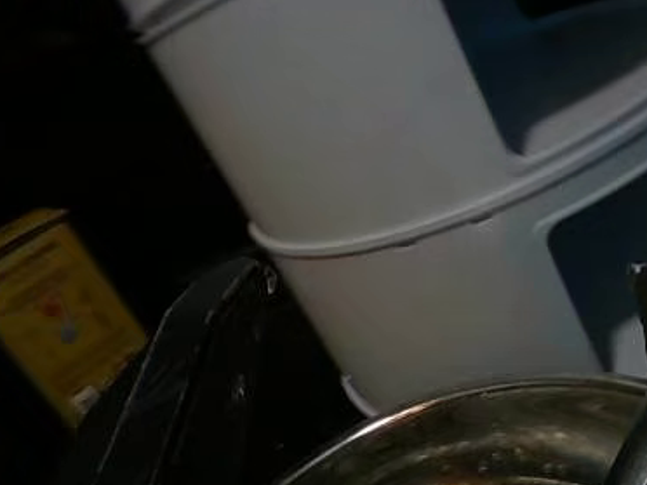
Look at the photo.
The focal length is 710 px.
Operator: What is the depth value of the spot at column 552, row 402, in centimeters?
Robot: 19.2cm
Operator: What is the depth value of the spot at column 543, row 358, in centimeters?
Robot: 25.9cm
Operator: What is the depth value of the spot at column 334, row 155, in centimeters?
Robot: 24.7cm
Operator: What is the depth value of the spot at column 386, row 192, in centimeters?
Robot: 24.5cm
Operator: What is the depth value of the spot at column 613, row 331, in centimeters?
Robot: 29.0cm
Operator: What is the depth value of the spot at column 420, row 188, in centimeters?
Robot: 24.0cm
